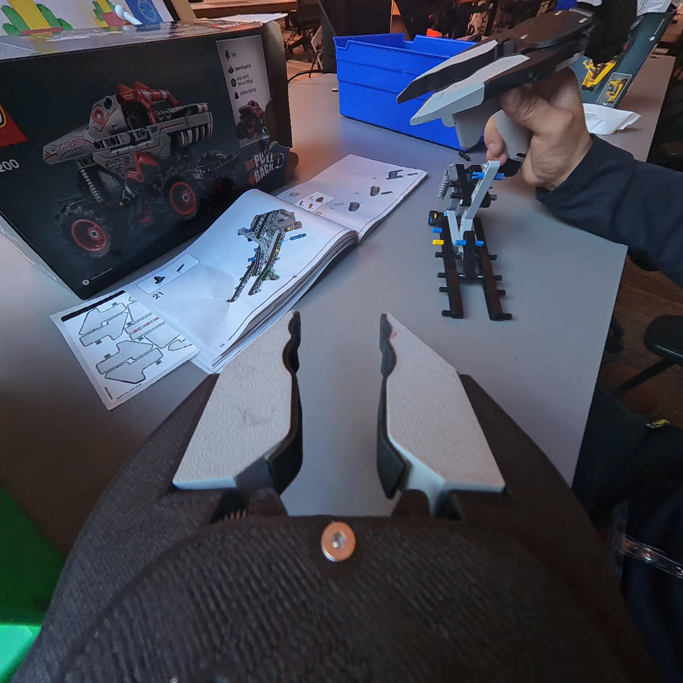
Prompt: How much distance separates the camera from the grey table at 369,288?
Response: About 26.0cm from the camera.

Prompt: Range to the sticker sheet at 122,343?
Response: 21.6cm from the camera.

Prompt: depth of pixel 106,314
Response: That's 23.2cm.

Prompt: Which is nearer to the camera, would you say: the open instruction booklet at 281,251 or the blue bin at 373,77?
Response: Should be the open instruction booklet.

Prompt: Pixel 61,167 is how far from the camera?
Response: Depth: 19.4cm.

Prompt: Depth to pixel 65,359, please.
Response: That's 20.6cm.

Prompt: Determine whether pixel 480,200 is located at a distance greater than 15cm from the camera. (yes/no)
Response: Yes.

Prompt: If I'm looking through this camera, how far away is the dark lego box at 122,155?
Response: 21.9cm from the camera.

